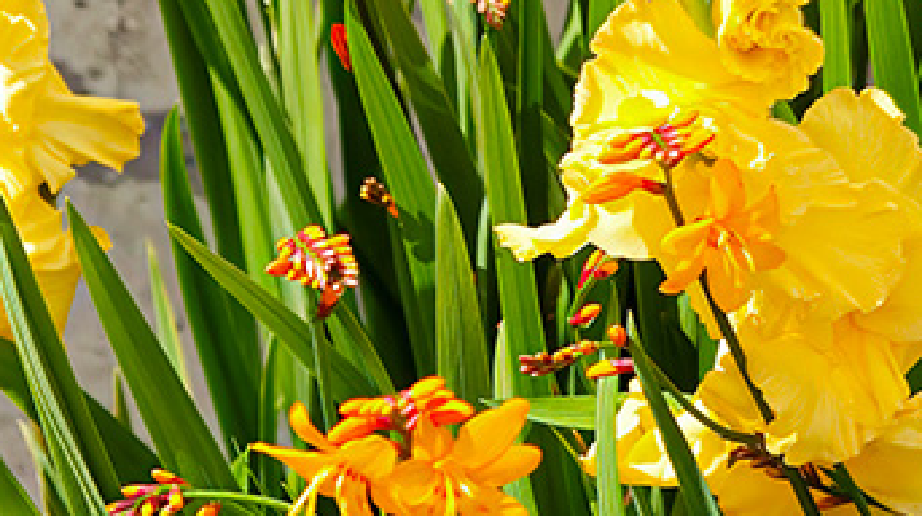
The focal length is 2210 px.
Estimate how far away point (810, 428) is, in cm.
60.8
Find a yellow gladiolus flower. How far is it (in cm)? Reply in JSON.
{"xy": [861, 253], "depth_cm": 60.1}
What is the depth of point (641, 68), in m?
0.623
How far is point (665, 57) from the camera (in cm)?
61.9
